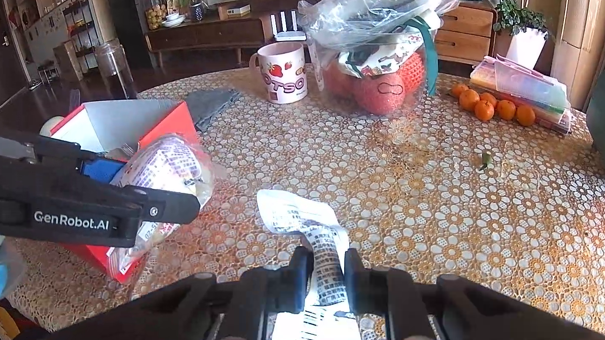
Tell me which of the white printed wrapper @ (x=299, y=223) and the red-edged box sits nearer to the lens. The white printed wrapper.
How much is the width of the strawberry mug? 0.078 m.
Depth estimate for the grey cloth, please. 0.558 m.
